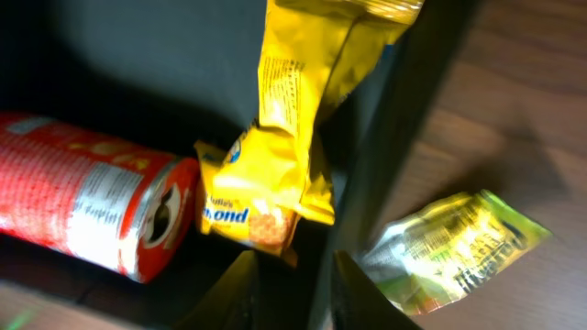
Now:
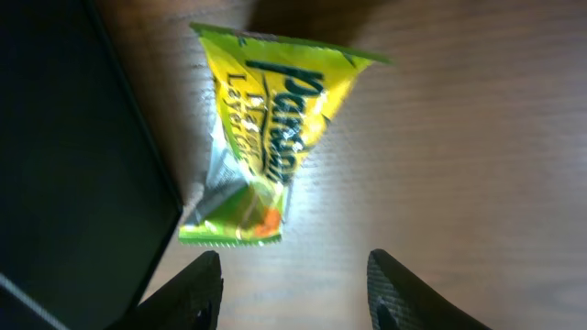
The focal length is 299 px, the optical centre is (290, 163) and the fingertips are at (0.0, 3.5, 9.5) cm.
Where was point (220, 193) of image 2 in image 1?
[377, 272]
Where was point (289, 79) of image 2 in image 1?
[514, 237]
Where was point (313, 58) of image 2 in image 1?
[527, 226]
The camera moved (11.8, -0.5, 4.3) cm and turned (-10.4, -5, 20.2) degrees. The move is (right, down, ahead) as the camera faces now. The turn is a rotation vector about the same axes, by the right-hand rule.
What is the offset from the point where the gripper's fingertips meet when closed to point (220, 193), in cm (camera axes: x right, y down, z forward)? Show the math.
In image 1: (377, 272)
Lens distortion: small
Without the rotation = (377, 272) rotated by (10.4, 5, -20.2) degrees = (425, 177)
Parallax in x = 425 − 220 = 205 px
Pixels from centre = 425 − 290 = 135 px
Depth = (focal length × move right − pixels from centre × move ahead) ÷ parallax = (299 × 11.8 − 135 × 4.3) ÷ 205 = (3528.2 − 580.5) ÷ 205 = 2947.7 ÷ 205 = 14.4 cm
Right of the camera = (x − centre x) × depth ÷ focal length = (220 − 290) × 14.4 ÷ 299 = -3.4 cm
Down from the camera = (y − centre y) × depth ÷ focal length = (193 − 163) × 14.4 ÷ 299 = 1.4 cm
Offset = (right, down, depth) − fingertips = (-3.4, 1.4, 14.4) − (0.0, 3.5, 9.5) = (-3.4, -2.1, 4.9) cm
Would the fingertips close on that exact spot? no
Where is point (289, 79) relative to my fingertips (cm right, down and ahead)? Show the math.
In image 1: (514, 237)
Lens distortion: small
Without the rotation = (514, 237) rotated by (10.4, 5, -20.2) degrees = (559, 94)
Parallax in x = 559 − 289 = 270 px
Pixels from centre = 559 − 290 = 269 px
Depth = (focal length × move right − pixels from centre × move ahead) ÷ parallax = (299 × 11.8 − 269 × 4.3) ÷ 270 = (3528.2 − 1156.7) ÷ 270 = 2371.5 ÷ 270 = 8.8 cm
Right of the camera = (x − centre x) × depth ÷ focal length = (289 − 290) × 8.8 ÷ 299 = 0.0 cm
Down from the camera = (y − centre y) × depth ÷ focal length = (79 − 163) × 8.8 ÷ 299 = -2.5 cm
Offset = (right, down, depth) − fingertips = (0.0, -2.5, 8.8) − (0.0, 3.5, 9.5) = (0.0, -6.0, -0.7) cm
Would the fingertips close on that exact spot? no
